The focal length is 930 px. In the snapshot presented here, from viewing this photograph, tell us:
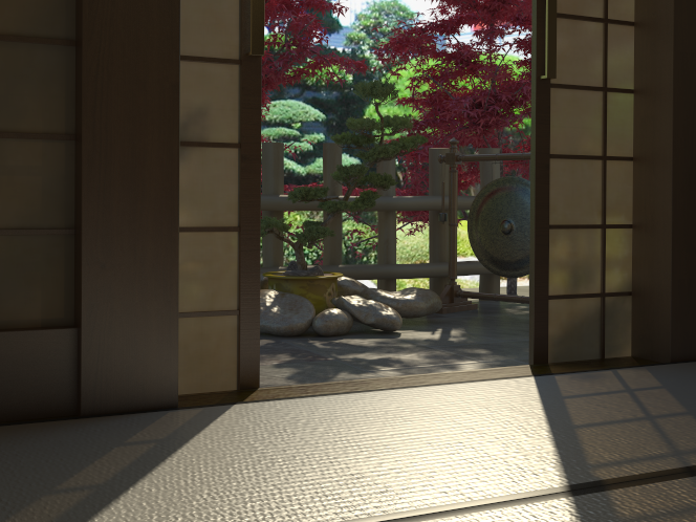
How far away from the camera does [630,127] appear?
11.3 ft

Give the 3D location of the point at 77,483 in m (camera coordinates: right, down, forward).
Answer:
(-0.53, 0.44, 1.83)

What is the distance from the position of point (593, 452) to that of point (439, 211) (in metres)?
4.11

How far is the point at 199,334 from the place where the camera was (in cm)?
275

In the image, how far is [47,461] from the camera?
1978mm

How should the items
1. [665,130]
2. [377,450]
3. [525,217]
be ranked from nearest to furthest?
1. [377,450]
2. [665,130]
3. [525,217]

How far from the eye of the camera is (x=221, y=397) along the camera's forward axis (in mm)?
2681

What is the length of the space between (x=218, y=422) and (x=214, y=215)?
676 mm

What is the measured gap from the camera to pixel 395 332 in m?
4.75

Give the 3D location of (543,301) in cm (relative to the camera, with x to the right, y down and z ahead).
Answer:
(69, 14, 330)

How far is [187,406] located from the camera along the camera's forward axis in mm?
2569

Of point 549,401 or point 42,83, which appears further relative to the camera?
point 549,401

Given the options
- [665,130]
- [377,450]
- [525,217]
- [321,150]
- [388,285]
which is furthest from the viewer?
[321,150]

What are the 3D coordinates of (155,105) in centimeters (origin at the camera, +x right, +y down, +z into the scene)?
(-51, -41, 243)

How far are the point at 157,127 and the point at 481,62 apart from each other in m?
5.21

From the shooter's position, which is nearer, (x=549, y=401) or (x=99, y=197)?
(x=99, y=197)

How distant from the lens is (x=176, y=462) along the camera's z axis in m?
1.98

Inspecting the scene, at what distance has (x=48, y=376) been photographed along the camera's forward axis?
7.87 ft

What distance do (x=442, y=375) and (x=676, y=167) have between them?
3.69ft

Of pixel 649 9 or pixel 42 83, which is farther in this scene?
pixel 649 9

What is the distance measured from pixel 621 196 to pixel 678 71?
0.49 m

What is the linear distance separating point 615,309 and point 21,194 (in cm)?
216

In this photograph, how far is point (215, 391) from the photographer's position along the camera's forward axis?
2.78 metres
